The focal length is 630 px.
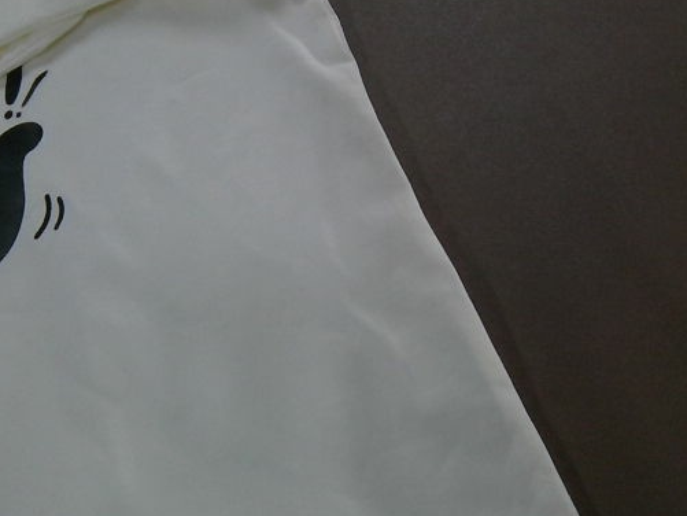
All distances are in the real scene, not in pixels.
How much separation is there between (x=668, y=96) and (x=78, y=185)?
249mm

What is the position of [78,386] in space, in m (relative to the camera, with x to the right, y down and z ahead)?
(-0.108, 0.052, 0.259)

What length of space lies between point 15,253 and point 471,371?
20.8 cm

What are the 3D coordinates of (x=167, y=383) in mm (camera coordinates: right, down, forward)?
(-69, 50, 250)

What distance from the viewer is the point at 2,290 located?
28.2 cm

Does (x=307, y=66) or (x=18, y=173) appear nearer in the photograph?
(x=307, y=66)

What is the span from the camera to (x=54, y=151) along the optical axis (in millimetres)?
299

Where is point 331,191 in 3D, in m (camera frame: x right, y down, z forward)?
(-0.005, -0.027, 0.258)

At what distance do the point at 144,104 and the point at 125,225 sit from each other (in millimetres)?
59

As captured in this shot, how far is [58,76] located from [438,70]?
0.19m

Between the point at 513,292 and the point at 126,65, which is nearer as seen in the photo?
the point at 513,292

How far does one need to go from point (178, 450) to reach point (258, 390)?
38 mm

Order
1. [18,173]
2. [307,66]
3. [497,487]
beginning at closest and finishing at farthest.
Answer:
[497,487]
[307,66]
[18,173]

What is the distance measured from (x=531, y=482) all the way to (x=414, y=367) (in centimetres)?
5.4

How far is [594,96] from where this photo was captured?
0.24 m

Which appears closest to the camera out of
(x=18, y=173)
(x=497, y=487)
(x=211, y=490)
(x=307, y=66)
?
(x=497, y=487)

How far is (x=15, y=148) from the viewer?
0.30 metres

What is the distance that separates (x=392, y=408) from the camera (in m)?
0.23

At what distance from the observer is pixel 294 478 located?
8.96 inches

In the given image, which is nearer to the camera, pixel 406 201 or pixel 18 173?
pixel 406 201

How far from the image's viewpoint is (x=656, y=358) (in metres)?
0.21

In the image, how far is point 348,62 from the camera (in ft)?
0.90

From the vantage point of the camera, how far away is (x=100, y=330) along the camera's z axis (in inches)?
10.40
